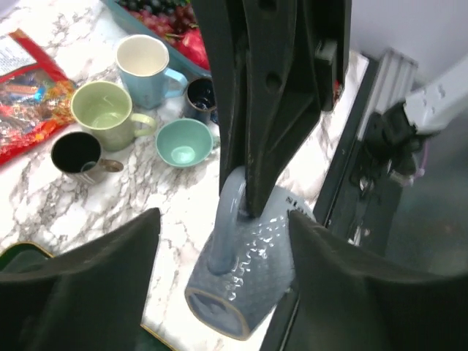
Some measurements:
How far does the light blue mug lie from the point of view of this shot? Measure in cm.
50.0
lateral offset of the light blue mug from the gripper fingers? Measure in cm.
15.3 to the left
